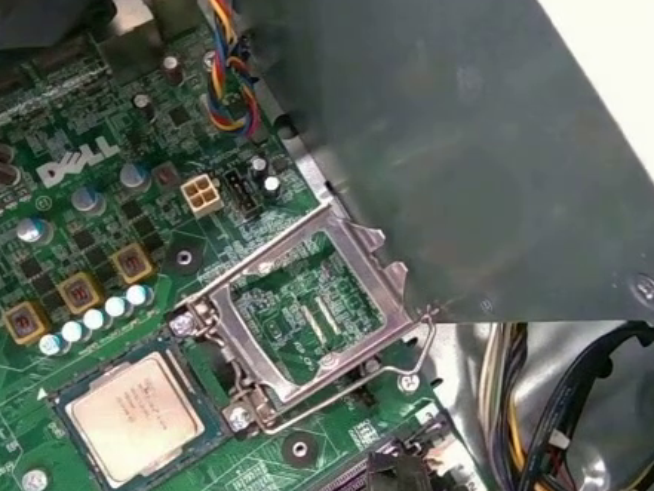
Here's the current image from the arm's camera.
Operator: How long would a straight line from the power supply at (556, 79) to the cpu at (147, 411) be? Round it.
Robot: 16 cm
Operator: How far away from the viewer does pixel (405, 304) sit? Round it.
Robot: 18 cm
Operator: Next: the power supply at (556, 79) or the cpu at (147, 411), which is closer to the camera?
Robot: the power supply
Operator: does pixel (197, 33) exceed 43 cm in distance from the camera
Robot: no
